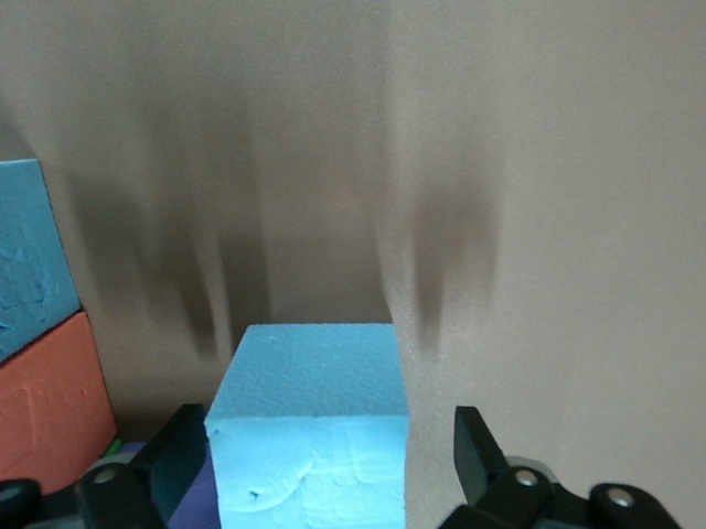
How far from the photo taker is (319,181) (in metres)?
0.154

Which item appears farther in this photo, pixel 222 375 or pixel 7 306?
pixel 222 375

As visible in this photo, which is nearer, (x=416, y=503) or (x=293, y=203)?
(x=293, y=203)

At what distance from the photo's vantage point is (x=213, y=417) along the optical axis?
11.5cm

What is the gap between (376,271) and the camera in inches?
6.51

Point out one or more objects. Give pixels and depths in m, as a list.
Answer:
- light blue cube (311, 425): 0.115 m

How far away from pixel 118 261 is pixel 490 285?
0.145m

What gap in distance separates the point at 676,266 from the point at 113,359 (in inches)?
9.07

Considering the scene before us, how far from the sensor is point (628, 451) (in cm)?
19.4

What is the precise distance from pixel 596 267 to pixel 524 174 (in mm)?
48

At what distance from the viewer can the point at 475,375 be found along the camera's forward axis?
0.593 ft

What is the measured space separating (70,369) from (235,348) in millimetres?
61

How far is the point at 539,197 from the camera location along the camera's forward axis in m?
0.156

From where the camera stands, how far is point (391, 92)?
144mm

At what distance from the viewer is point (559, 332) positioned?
0.572 feet

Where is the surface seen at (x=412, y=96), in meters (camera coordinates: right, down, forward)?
(0.019, -0.059, 0.145)

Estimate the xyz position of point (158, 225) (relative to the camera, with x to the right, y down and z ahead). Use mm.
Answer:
(-74, -16, 159)

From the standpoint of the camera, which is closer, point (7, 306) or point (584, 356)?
point (7, 306)
